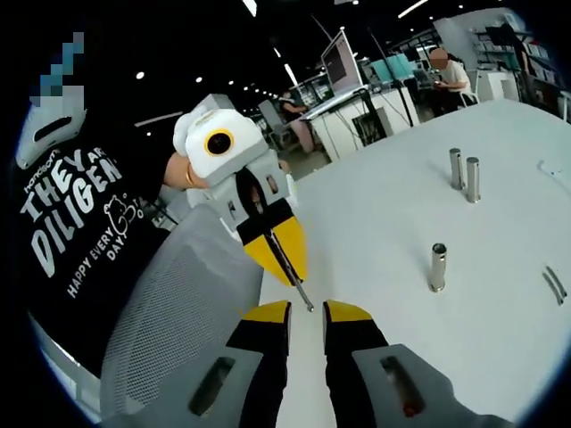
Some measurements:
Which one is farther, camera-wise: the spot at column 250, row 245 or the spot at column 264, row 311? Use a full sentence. Given the spot at column 250, row 245 and the spot at column 264, row 311, the farther one from the lens is the spot at column 250, row 245.
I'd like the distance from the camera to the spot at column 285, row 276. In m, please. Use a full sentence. The distance from the camera to the spot at column 285, row 276 comes out to 0.134m.
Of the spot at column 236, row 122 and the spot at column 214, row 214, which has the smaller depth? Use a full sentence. Looking at the spot at column 236, row 122 and the spot at column 214, row 214, the camera sits closer to the spot at column 236, row 122.
